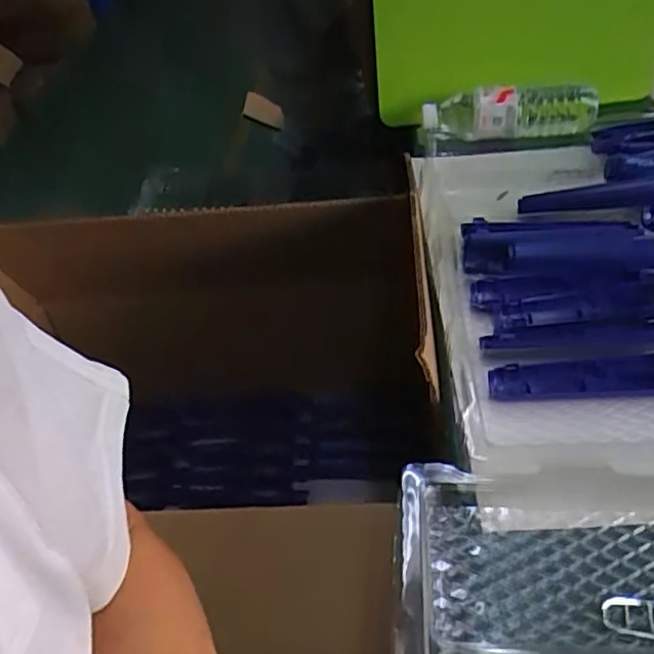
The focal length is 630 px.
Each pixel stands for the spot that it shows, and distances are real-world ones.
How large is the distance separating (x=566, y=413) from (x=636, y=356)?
7.8 cm

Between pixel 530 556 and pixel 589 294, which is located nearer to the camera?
pixel 530 556

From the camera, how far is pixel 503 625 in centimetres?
35.5

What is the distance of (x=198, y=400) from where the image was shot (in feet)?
3.45

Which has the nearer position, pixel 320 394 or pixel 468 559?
pixel 468 559

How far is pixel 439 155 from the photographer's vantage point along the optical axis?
84.9 cm

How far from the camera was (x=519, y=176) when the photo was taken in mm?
756

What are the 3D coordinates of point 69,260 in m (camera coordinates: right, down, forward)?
(-0.398, -0.102, 0.998)

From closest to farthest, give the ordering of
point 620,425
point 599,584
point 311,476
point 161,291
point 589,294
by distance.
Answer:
point 599,584 → point 620,425 → point 589,294 → point 311,476 → point 161,291

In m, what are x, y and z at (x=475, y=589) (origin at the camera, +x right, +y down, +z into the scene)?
(0.089, 0.158, 0.373)

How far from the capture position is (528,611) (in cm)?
36.1

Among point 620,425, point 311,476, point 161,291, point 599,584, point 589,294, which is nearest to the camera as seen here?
point 599,584

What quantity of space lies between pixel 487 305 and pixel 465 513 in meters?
0.22

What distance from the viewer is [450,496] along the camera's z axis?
1.363ft

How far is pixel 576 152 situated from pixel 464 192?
16.6 cm

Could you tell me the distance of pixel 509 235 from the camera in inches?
24.57

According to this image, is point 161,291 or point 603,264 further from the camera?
point 161,291

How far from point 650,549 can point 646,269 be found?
0.28 m

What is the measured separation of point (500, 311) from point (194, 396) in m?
0.63

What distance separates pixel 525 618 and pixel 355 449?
1.835ft

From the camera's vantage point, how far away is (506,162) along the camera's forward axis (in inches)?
32.01

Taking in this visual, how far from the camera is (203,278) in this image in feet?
3.09

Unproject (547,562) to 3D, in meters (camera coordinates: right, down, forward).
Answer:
(0.136, 0.145, 0.381)
